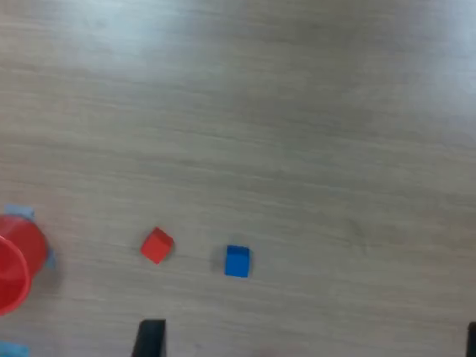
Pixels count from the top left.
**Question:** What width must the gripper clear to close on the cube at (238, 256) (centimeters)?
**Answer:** 2.6 cm

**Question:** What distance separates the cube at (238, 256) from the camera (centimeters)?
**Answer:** Looks like 56.1 cm.

